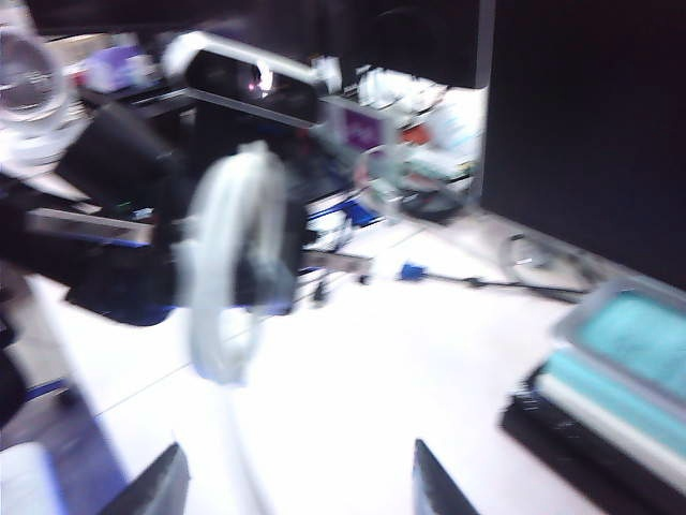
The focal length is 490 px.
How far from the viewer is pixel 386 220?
852mm

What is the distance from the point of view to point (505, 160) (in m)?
0.477

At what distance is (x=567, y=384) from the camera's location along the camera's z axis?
1.519 feet

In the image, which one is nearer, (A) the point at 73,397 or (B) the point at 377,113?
(B) the point at 377,113

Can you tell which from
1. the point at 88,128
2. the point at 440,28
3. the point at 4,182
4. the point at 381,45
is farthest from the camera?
the point at 381,45

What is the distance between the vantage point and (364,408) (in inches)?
21.60

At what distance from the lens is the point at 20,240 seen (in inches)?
12.26

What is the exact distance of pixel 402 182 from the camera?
91.0 centimetres

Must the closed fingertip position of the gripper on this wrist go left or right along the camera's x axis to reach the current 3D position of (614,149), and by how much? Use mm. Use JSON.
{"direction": "right", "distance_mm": 220}

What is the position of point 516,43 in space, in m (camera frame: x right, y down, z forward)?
(0.139, -0.177, 0.409)

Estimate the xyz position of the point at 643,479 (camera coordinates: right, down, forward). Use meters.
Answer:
(0.249, 0.189, 0.412)

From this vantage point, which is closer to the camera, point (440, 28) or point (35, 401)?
point (440, 28)

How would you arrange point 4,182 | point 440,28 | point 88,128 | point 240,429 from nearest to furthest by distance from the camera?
point 88,128, point 4,182, point 240,429, point 440,28

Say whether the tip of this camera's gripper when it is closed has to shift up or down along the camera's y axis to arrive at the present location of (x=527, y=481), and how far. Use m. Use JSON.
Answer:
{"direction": "down", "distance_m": 0.176}

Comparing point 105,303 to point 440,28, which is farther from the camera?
point 440,28

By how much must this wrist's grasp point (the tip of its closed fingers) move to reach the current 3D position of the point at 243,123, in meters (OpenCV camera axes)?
(-0.042, -0.101, 0.141)

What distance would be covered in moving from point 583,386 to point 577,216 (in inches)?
6.15

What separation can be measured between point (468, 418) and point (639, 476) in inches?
6.40

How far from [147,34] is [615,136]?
44.99 inches

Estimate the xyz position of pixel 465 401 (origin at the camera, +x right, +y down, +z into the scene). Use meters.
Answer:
(0.130, 0.162, 0.543)

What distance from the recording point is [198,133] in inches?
9.05

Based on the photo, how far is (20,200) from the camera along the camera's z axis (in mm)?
308

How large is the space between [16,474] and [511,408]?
1.730 feet

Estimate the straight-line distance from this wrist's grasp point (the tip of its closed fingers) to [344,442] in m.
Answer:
0.450

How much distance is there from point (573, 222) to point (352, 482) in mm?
326

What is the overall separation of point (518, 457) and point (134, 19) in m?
1.213

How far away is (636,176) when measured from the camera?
15.22 inches
